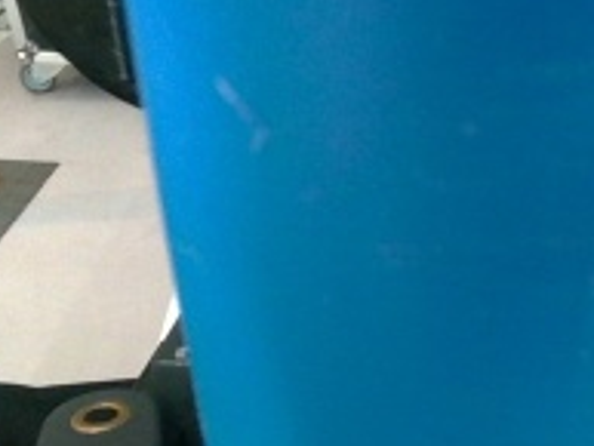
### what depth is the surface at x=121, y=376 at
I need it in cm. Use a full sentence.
In this image, the depth of the surface at x=121, y=376 is roughly 116.1 cm.

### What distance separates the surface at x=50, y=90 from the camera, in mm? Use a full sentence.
The distance between the lens and the surface at x=50, y=90 is 2148 mm.

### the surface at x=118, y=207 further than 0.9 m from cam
Yes

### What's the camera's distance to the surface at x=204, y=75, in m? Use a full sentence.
Measured from the camera, the surface at x=204, y=75 is 0.042 m away.

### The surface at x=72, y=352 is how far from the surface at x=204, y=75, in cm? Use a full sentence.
Measured point to point, the surface at x=204, y=75 and the surface at x=72, y=352 are 125.7 cm apart.

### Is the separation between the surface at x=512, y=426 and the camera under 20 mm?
No

